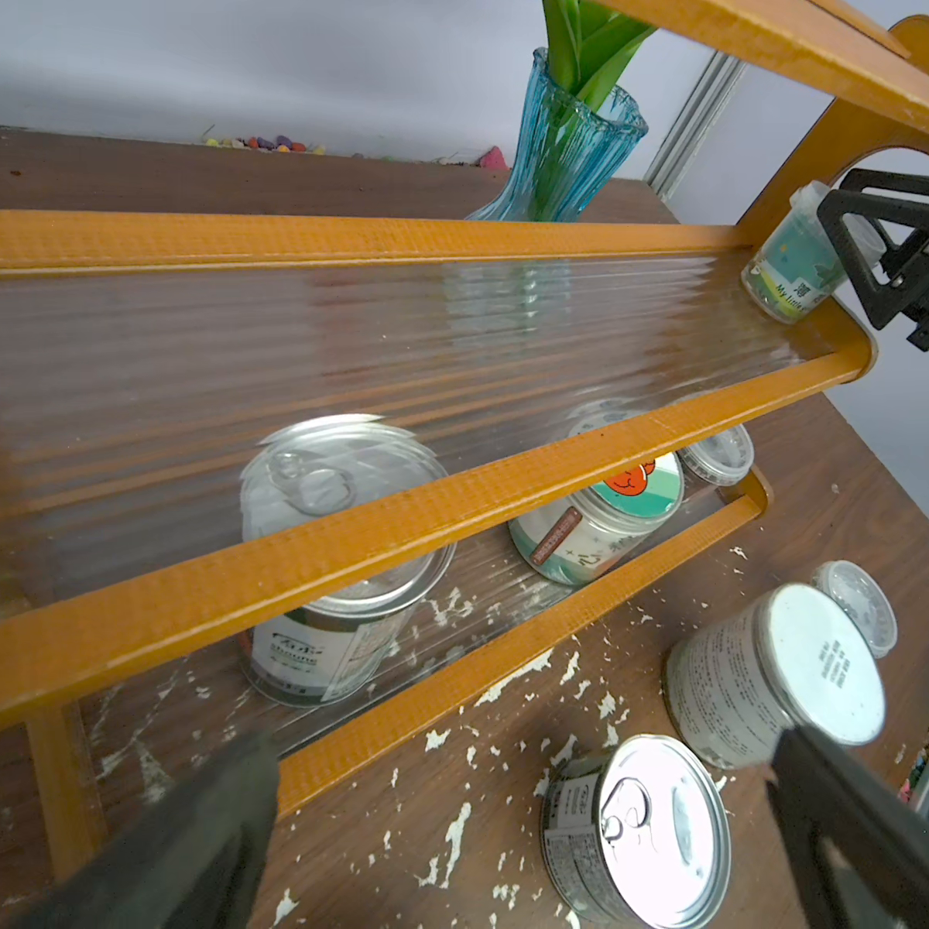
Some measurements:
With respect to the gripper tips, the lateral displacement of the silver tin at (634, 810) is 5.4 cm right.
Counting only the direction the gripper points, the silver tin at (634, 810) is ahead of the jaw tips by 8.8 cm.
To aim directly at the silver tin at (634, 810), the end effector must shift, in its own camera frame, down.
